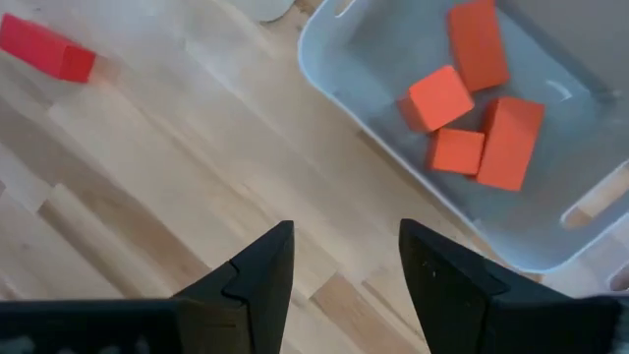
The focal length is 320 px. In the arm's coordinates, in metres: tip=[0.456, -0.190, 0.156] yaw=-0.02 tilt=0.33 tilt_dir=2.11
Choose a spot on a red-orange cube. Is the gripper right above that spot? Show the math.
Red-orange cube: at (455, 150)
Where the gripper would land: (367, 185)
Gap right in the picture ≈ 0.061 m
Gap up in the picture ≈ 0.028 m
Picture right, in the arm's axes = (cos(yaw), sin(yaw)) = (cos(-0.02), sin(-0.02)) = (1.000, -0.020)
Picture up, in the arm's axes = (-sin(yaw), cos(yaw)) = (0.020, 1.000)
Move = gap right × picture right + gap up × picture up = 0.061 × (1.000, -0.020) + 0.028 × (0.020, 1.000) = (0.062, 0.027) m
Target = tip + move = (0.456, -0.190) + (0.062, 0.027) = (0.518, -0.163) m
Distance to move = √(0.062² + 0.027²) = 0.068 m
Lined up (within 0.02 m)? 0.068 ≥ 0.02, so no
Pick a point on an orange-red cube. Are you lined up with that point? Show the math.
Orange-red cube: at (514, 114)
Where the gripper would land: (367, 185)
Gap right in the picture ≈ 0.098 m
Gap up in the picture ≈ 0.052 m
Picture right, in the arm's axes = (cos(yaw), sin(yaw)) = (cos(-0.02), sin(-0.02)) = (1.000, -0.020)
Picture up, in the arm's axes = (-sin(yaw), cos(yaw)) = (0.020, 1.000)
Move = gap right × picture right + gap up × picture up = 0.098 × (1.000, -0.020) + 0.052 × (0.020, 1.000) = (0.099, 0.050) m
Target = tip + move = (0.456, -0.190) + (0.099, 0.050) = (0.555, -0.140) m
Distance to move = √(0.099² + 0.050²) = 0.111 m
Lined up (within 0.02 m)? 0.111 ≥ 0.02, so no
